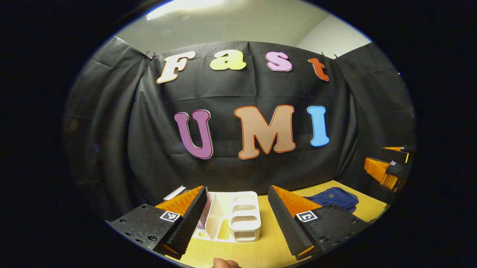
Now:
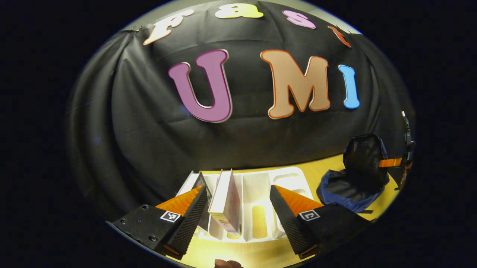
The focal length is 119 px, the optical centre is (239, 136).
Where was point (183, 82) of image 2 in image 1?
[183, 127]
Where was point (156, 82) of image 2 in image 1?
[164, 122]
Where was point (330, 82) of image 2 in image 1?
[296, 126]
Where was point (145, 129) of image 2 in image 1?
[152, 154]
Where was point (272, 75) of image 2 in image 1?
[242, 127]
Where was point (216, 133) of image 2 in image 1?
[203, 166]
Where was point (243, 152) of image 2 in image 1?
[222, 182]
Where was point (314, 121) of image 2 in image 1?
[281, 160]
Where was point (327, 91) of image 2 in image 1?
[292, 134]
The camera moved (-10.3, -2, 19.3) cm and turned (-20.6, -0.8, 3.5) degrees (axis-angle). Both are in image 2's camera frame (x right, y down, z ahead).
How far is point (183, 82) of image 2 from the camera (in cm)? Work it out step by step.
Same point in image 1: (183, 127)
Lens distortion: too large to triangulate
Depth by eye ≈ 40.4 cm
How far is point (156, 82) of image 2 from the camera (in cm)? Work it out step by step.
Same point in image 1: (164, 122)
Lens distortion: too large to triangulate
Depth by eye ≈ 38.7 cm
